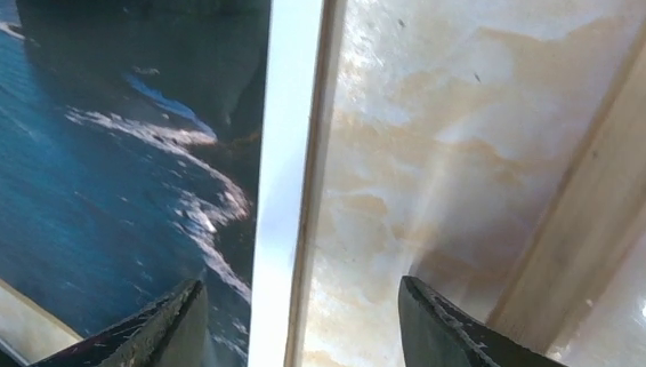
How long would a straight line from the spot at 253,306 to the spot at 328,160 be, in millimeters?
71
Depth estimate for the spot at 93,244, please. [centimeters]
23.0
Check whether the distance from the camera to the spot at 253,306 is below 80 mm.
no
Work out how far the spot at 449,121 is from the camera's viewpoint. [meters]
0.124
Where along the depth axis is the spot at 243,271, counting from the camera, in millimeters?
180
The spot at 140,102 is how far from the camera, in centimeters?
17.9
